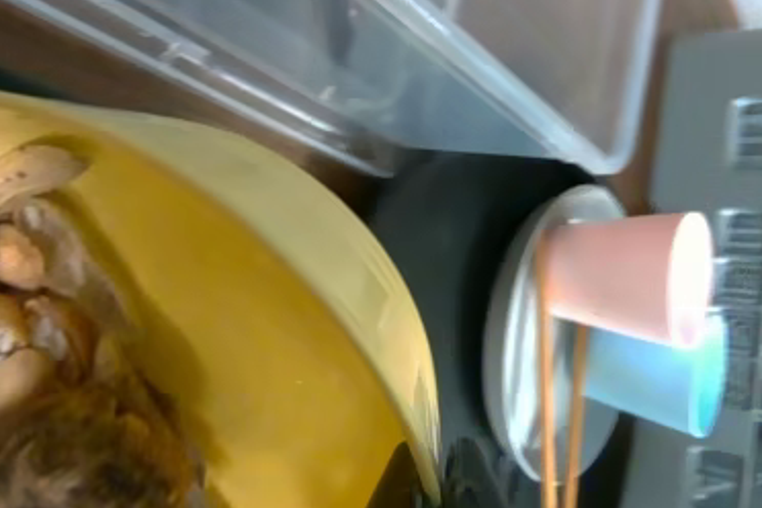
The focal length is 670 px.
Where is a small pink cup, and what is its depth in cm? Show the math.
Location: (631, 267)
Endpoints: (548, 289), (711, 278)
Apparent span = sqrt((711 - 548)**2 + (289 - 278)**2) = 163 px
Real span ~ 9.1 cm
Distance = focal length * real span / apparent span = 670 * 9.1 / 163 = 37.4 cm
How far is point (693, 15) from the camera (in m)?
0.62
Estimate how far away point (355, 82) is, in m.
0.21
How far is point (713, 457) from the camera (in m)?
0.50
